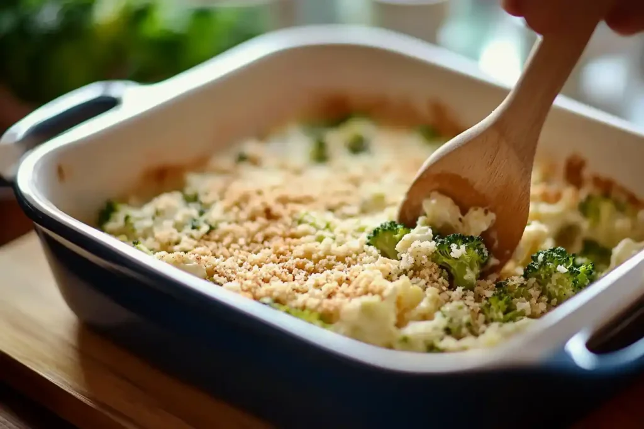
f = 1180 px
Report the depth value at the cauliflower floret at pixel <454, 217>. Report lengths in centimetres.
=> about 56.2 centimetres
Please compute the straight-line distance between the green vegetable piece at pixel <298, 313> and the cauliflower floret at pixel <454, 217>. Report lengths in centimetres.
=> about 9.9 centimetres
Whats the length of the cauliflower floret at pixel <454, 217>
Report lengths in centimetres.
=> about 3.4 centimetres
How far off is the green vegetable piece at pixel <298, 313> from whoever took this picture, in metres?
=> about 0.510 metres
